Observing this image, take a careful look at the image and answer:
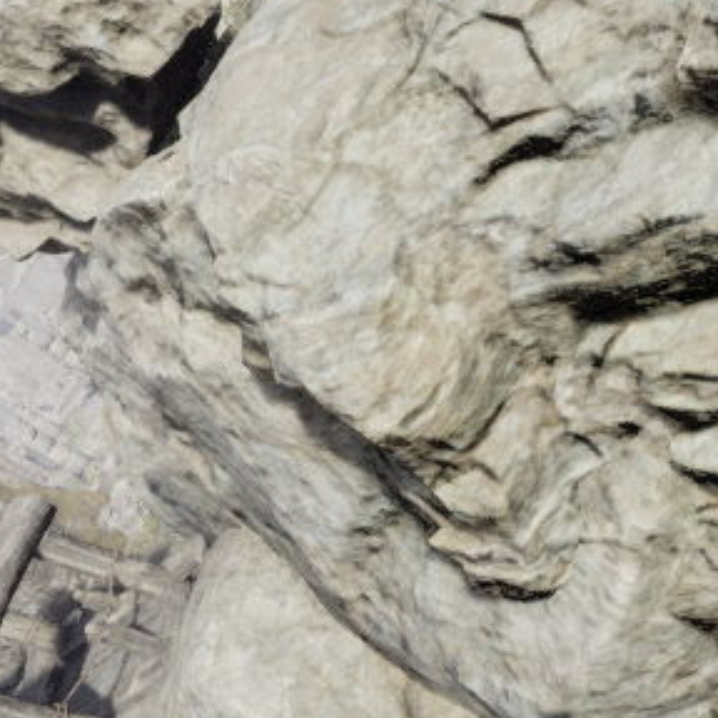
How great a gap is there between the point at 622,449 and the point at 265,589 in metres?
5.03

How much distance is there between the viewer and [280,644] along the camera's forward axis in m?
8.34

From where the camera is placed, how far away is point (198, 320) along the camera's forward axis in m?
7.26

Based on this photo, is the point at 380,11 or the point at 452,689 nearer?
the point at 380,11

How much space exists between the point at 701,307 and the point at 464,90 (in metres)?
1.94

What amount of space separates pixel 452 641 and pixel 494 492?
186 cm

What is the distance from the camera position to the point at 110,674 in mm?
11611

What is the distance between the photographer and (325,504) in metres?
7.05

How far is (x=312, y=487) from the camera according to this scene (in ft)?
23.2

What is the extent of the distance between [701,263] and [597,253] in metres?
0.56

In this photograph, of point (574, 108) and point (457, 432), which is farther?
point (457, 432)

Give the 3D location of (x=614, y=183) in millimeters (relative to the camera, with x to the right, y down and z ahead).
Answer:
(1426, -981, 4321)

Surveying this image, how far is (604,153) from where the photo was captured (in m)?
4.41

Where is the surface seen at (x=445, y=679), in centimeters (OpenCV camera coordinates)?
(72, 262, 665)

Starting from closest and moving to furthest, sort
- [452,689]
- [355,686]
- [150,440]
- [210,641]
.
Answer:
1. [452,689]
2. [355,686]
3. [210,641]
4. [150,440]

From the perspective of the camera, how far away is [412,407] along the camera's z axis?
489 cm

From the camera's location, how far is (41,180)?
27.8 feet

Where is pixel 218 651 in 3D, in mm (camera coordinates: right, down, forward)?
(-1426, 2998, 8450)

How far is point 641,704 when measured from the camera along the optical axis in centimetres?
573

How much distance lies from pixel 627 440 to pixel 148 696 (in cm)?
739

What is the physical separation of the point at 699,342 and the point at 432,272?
1649 millimetres

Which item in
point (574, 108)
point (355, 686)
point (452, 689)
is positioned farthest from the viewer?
point (355, 686)

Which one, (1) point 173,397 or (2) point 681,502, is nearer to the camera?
(2) point 681,502
